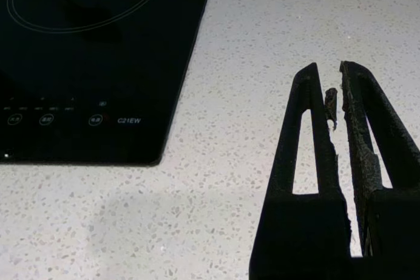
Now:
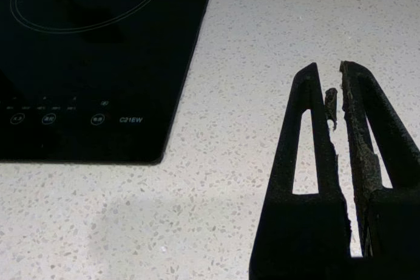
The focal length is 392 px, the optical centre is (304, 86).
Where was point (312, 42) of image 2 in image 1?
[312, 41]
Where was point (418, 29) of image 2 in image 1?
[418, 29]
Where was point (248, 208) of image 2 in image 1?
[247, 210]
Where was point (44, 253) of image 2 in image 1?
[41, 256]
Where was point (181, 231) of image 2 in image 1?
[179, 233]
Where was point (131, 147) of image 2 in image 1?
[129, 148]
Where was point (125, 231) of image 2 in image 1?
[123, 233]
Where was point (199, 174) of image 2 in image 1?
[198, 175]
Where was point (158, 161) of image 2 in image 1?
[157, 162]
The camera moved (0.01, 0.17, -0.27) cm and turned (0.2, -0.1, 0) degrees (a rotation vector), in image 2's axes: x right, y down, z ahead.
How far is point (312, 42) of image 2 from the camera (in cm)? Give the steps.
In image 1: (312, 41)
Lens distortion: small
With the camera's turn undone = (312, 41) rotated by (-0.2, 0.1, 0) degrees = (313, 42)
Disparity in x = 313 − 312 = 1 px, too small to triangulate
Estimated depth ≈ 41.3 cm
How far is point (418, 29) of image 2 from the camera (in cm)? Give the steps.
In image 1: (418, 29)
Lens distortion: small
With the camera's turn undone = (418, 29) rotated by (-0.2, 0.1, 0) degrees = (419, 30)
Disparity in x = 419 − 418 = 1 px, too small to triangulate
Estimated depth ≈ 42.2 cm
